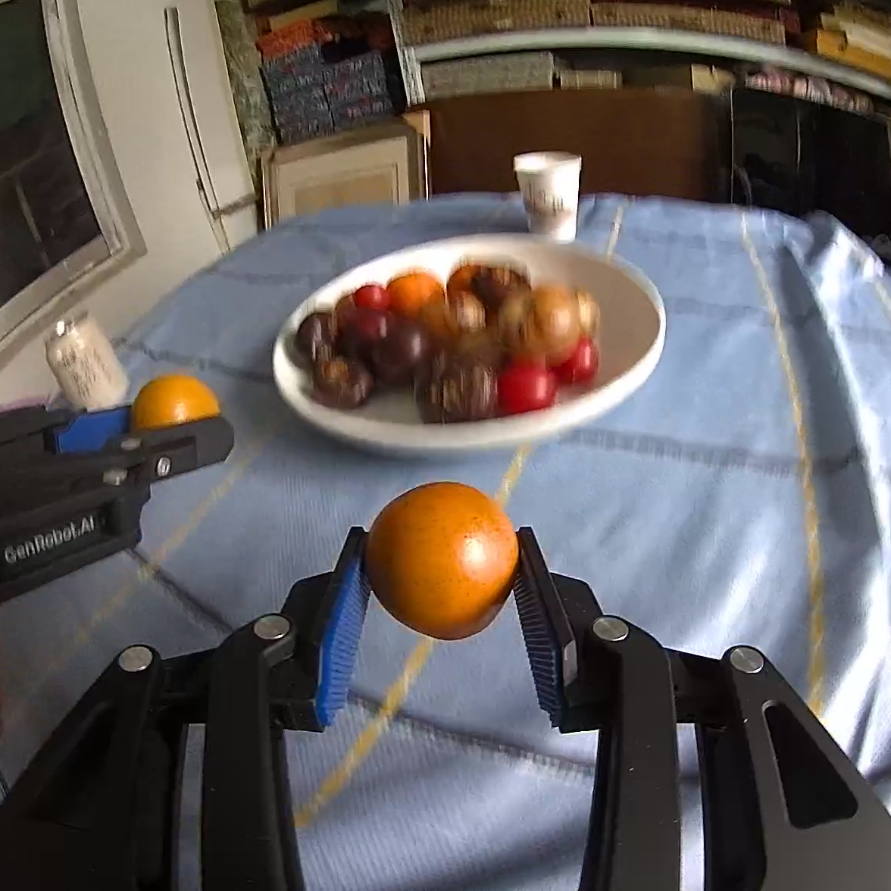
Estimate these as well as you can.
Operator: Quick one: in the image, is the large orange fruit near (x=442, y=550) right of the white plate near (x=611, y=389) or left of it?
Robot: left
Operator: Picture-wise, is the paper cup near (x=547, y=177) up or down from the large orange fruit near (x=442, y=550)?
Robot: up
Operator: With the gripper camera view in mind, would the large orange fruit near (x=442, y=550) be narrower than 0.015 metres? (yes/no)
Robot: No.
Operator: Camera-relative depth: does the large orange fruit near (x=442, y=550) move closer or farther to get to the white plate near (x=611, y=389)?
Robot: farther
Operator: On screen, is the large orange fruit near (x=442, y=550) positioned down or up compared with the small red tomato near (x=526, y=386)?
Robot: down
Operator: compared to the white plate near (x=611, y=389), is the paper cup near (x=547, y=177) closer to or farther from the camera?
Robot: farther
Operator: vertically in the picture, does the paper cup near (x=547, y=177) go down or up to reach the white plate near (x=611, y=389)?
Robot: down
